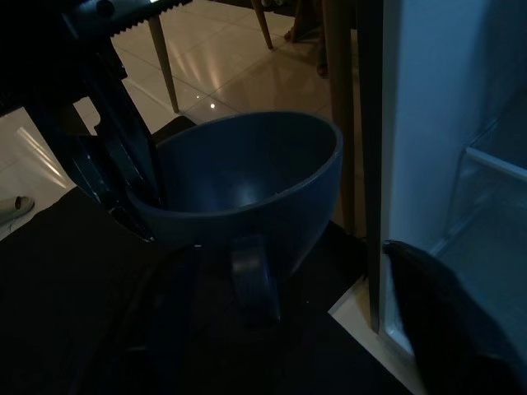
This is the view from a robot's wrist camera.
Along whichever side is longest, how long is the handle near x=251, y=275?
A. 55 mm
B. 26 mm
B.
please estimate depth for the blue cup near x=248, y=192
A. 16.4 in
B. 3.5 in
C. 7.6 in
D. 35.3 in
C.
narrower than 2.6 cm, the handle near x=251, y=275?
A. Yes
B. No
A.
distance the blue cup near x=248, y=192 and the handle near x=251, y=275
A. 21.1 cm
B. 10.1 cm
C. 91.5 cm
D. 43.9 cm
B.
